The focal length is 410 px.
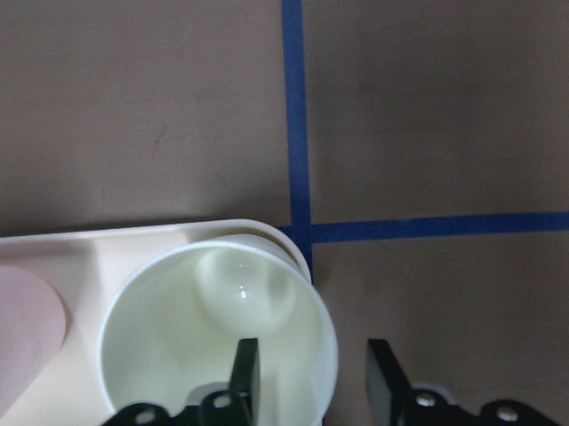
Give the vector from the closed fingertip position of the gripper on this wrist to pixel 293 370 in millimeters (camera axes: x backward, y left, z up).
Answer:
(-12, 9, -8)

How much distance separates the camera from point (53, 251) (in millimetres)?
208

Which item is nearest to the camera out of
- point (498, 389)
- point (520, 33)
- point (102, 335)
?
point (102, 335)

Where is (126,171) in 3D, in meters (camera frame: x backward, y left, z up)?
(-0.207, 0.080, 0.022)

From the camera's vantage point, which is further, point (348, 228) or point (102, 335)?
point (348, 228)

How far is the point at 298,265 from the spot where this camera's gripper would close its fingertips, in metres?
0.055

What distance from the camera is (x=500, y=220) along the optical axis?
20.9 centimetres

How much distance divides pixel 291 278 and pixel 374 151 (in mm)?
76

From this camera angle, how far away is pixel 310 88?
202 mm

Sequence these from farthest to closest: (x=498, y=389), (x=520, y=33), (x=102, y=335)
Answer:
(x=498, y=389), (x=520, y=33), (x=102, y=335)

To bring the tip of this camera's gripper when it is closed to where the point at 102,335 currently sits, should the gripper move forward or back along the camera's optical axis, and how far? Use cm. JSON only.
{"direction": "back", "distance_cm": 2.4}

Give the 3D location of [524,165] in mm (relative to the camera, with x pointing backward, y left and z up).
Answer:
(-206, -119, 25)

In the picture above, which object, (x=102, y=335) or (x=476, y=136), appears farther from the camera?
(x=476, y=136)

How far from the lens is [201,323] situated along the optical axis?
208mm

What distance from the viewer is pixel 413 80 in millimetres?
202

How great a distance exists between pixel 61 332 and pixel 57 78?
0.413ft

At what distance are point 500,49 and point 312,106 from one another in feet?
0.313

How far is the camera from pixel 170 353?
0.574 ft

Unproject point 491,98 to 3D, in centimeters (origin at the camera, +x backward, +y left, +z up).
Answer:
(-20.3, -10.1, 5.7)

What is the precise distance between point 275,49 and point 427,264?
0.132 metres

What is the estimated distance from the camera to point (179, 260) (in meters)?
0.188

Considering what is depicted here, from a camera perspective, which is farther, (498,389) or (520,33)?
(498,389)

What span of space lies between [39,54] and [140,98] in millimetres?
53

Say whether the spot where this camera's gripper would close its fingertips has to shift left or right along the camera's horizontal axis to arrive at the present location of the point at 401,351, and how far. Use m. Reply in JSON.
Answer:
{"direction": "right", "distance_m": 0.048}

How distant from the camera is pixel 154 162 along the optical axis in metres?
0.206

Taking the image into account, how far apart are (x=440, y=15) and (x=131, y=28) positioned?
0.149 meters

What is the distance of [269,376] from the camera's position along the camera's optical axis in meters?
0.180
